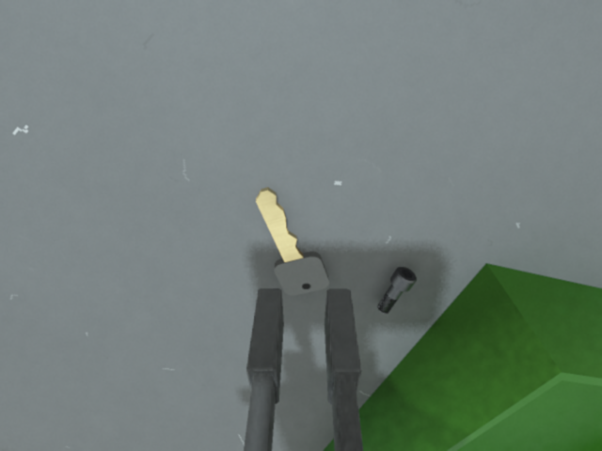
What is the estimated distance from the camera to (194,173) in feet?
0.361

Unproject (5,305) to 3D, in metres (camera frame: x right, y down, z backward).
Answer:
(-0.133, 0.036, -0.147)

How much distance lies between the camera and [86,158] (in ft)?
0.346

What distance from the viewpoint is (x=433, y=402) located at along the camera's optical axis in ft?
0.503

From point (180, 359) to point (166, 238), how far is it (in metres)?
0.086

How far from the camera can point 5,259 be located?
0.131 metres

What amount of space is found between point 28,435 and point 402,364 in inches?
10.35

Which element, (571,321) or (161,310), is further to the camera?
(161,310)

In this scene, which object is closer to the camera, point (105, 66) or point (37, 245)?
point (105, 66)

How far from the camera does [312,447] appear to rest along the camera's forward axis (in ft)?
0.855

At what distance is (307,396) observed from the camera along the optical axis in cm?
20.9

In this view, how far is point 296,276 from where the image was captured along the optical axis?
0.137 m

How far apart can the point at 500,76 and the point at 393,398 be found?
16.8 cm

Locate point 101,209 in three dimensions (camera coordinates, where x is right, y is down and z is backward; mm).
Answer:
(-72, -6, -118)

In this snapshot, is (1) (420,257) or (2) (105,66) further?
(1) (420,257)

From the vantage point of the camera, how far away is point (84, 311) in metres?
0.151

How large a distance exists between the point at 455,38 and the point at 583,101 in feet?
0.156
